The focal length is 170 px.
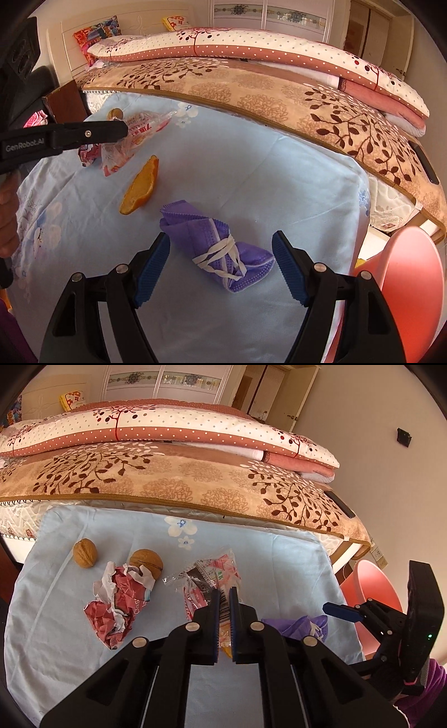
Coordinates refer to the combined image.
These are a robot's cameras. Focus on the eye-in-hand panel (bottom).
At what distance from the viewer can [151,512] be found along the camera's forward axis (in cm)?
32.9

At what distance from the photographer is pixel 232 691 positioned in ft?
0.415

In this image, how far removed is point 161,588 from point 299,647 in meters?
0.157

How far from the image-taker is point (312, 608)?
0.222 metres

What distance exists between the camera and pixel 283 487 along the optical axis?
17.63 inches

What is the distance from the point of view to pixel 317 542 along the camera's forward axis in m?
0.319

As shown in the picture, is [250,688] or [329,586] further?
[329,586]

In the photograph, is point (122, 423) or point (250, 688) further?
point (122, 423)

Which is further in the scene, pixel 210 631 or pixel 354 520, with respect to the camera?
pixel 354 520

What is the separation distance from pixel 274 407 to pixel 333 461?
2910 mm

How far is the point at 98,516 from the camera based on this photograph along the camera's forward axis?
201 millimetres

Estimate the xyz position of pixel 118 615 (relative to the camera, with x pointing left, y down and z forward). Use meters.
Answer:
(0.087, 0.054, 0.114)

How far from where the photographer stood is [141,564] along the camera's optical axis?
0.151 m

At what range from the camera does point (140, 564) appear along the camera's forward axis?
0.527ft

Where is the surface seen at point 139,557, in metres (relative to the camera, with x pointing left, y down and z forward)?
(0.088, 0.009, 0.165)

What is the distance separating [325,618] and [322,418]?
237.8 cm

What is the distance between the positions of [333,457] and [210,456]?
20.25 inches
